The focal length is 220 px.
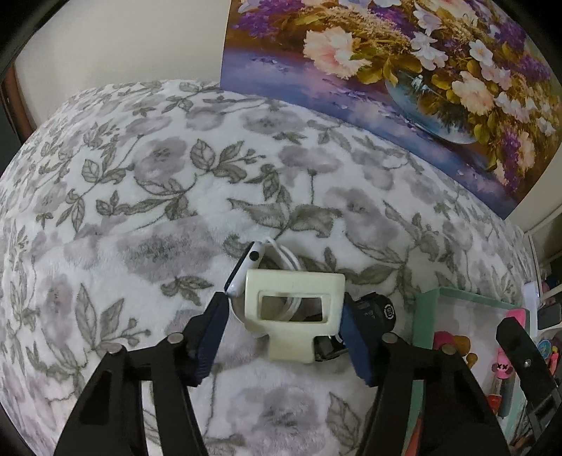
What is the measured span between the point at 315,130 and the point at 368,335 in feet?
0.779

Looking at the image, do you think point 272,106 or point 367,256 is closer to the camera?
point 367,256

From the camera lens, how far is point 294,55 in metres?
0.204

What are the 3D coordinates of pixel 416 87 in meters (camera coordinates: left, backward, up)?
(-0.179, -0.185, 0.202)

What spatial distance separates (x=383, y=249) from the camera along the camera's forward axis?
175 mm

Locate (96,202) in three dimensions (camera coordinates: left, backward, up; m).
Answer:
(0.184, -0.155, 0.039)

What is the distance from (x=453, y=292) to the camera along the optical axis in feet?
0.466

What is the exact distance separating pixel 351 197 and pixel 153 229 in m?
0.177

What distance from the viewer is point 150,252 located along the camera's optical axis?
14.3 centimetres

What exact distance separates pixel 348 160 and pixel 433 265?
0.147 metres

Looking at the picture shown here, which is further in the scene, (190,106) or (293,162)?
(190,106)

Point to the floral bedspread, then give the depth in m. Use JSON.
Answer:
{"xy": [141, 210], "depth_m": 0.160}

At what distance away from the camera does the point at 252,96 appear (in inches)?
10.18

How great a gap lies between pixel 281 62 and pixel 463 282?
356mm

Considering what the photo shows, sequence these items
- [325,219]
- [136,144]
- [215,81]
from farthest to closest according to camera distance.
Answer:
1. [215,81]
2. [136,144]
3. [325,219]

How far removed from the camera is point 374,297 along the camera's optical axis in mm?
144

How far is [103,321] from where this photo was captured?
115 millimetres

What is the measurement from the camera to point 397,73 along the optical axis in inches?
7.15
